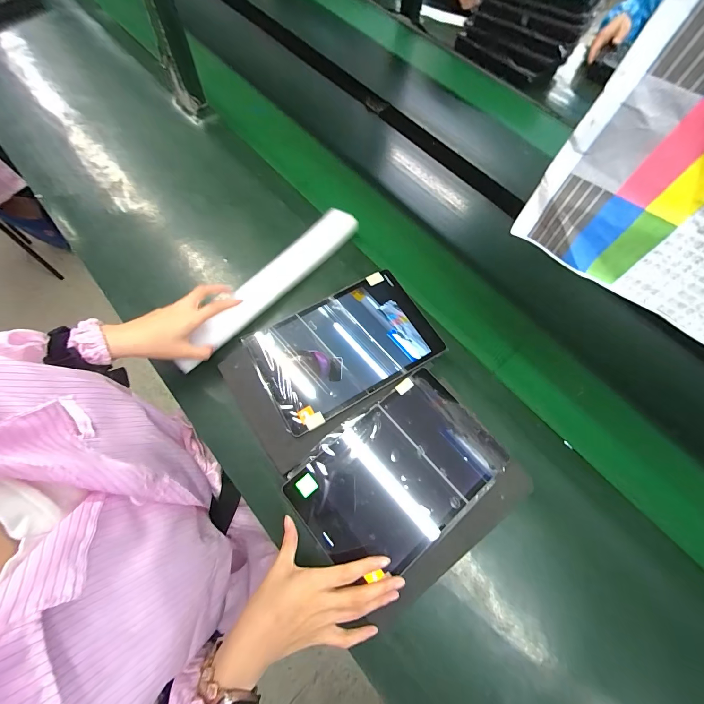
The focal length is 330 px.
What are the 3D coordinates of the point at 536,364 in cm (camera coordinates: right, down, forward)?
(29.5, 1.9, 52.4)

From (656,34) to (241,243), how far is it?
1.768ft

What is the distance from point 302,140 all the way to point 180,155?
0.786 ft

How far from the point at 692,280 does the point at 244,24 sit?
1.065 meters

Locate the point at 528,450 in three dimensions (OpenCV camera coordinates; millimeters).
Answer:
(252, 141, 466)

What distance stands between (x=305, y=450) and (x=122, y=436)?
0.209 metres

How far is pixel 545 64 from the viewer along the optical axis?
2.601 ft

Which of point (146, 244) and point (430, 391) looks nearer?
point (430, 391)

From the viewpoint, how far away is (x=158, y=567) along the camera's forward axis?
0.837 feet

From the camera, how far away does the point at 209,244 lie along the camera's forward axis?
1.884ft

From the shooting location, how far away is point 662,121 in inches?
8.09

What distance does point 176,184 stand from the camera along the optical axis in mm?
612

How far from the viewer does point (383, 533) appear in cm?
39.4

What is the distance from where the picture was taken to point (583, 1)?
0.688 m

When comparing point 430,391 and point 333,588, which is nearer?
point 333,588

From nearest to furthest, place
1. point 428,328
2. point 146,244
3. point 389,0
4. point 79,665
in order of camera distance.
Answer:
point 79,665, point 428,328, point 146,244, point 389,0

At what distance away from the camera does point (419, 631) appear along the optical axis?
393mm

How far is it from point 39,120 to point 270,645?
95.5 cm

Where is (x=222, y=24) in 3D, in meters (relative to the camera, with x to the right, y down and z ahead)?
(-0.317, -0.803, 0.804)

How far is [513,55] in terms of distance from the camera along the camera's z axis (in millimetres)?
812

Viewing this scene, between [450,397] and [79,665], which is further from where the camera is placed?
[450,397]

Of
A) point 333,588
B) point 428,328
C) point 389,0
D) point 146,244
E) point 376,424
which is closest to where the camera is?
point 333,588

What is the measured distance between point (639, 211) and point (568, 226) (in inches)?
1.70
